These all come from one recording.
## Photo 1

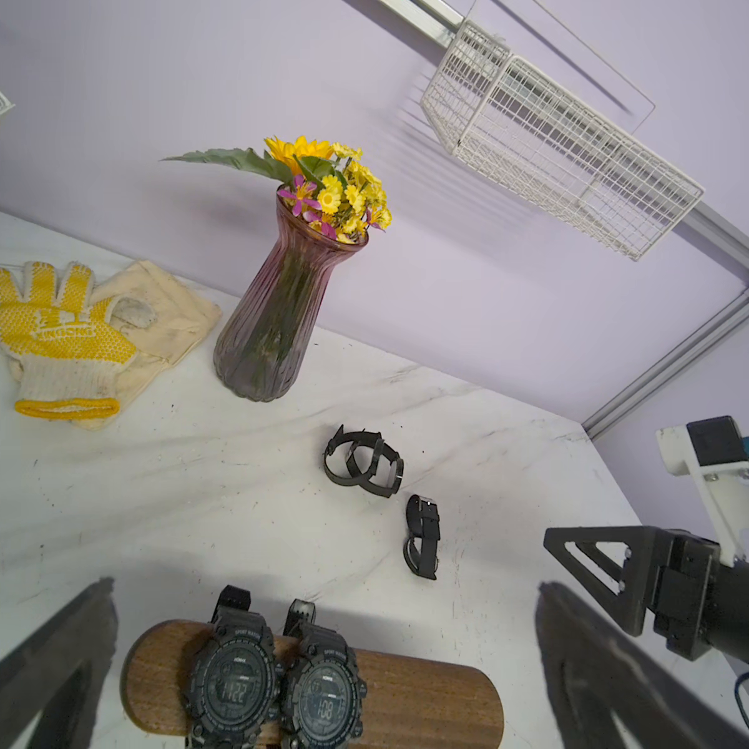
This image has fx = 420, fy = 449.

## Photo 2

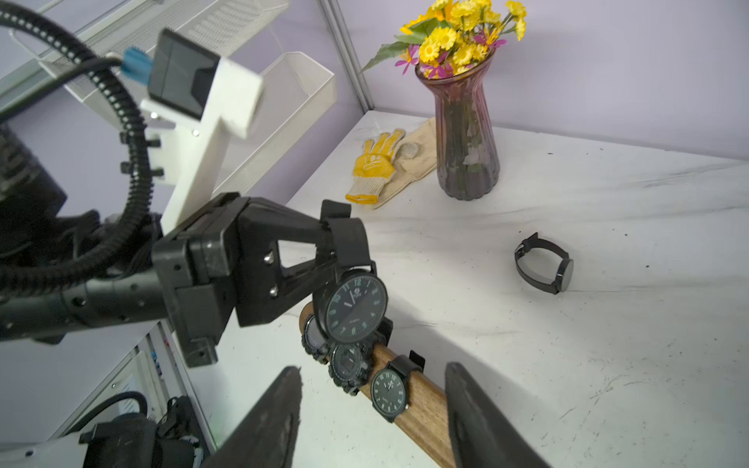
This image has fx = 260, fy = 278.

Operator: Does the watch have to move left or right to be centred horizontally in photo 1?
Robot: Right
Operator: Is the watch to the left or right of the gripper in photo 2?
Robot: Right
